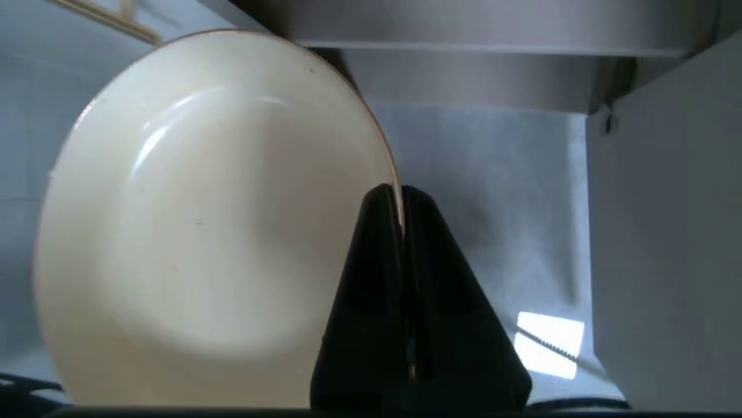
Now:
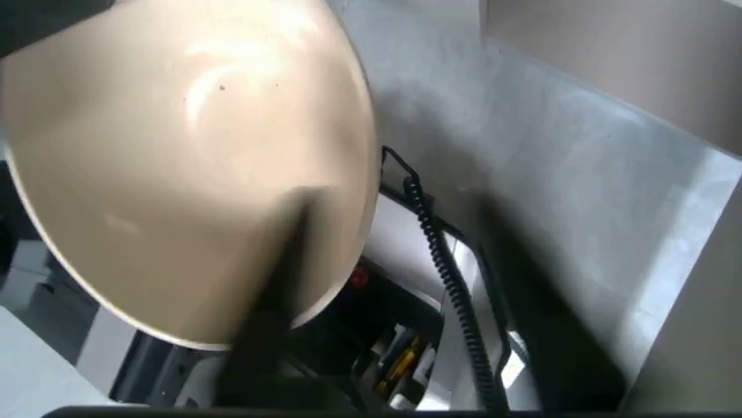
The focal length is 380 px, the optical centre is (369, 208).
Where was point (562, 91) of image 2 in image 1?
[443, 110]
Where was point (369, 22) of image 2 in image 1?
hidden
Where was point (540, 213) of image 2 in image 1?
[471, 209]
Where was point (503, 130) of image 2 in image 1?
[414, 157]
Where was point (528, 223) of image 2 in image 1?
[465, 221]
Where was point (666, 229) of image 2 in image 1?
[569, 182]
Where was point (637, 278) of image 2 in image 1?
[567, 229]
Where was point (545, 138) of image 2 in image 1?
[447, 150]
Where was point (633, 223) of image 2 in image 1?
[543, 187]
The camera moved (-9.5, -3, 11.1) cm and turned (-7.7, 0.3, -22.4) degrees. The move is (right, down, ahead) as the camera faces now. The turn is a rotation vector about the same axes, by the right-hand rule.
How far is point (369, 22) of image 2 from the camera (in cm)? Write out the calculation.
In image 1: hidden, so can't triangulate
Estimated depth: about 73.0 cm
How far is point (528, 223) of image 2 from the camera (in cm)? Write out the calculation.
In image 1: (465, 221)
Lens distortion: small
Without the rotation = (465, 221) rotated by (7.7, -0.3, 22.4) degrees = (460, 206)
Shift in x = 460 - 528 = -68 px
Pixels from centre = 460 - 369 = 91 px
Depth = (focal length * move right - pixels from centre * move ahead) / shift = (380 * (-9.5) - 91 * 11.1) / (-68) = (-3610 - 1010.1) / (-68) = -4620.1 / (-68) = 67.9 cm
